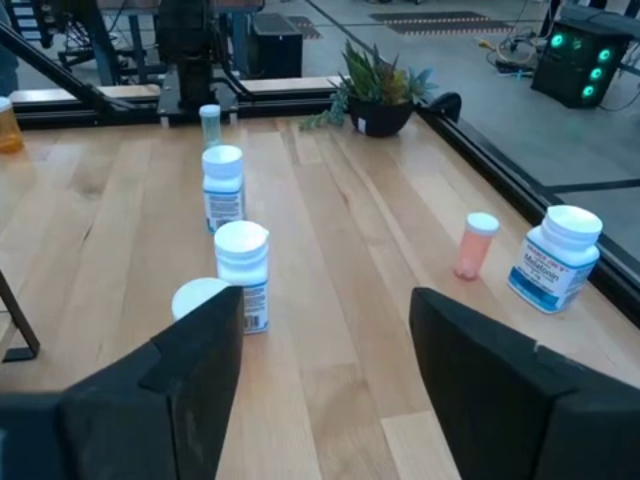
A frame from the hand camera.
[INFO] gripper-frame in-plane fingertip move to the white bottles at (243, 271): left by 1.7 inches, down by 3.0 inches
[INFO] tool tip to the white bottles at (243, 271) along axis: 7.6 inches
